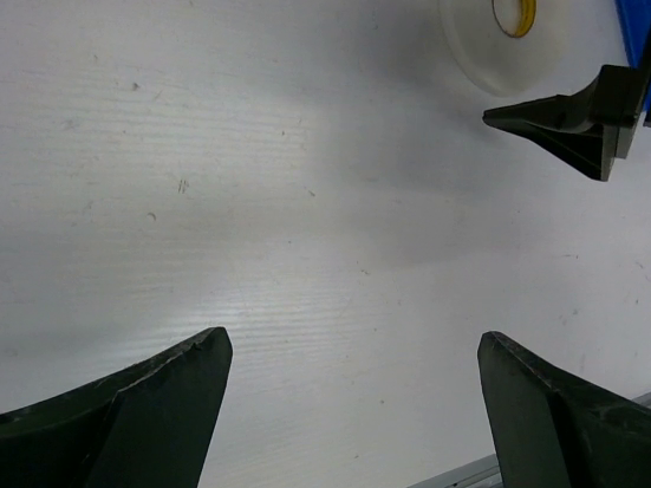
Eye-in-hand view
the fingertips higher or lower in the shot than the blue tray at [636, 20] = lower
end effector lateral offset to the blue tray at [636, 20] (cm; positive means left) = -21.4
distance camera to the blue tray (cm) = 36.1
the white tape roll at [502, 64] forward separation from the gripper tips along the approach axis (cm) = 23.1
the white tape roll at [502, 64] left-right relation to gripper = right
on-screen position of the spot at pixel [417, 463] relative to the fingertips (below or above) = below
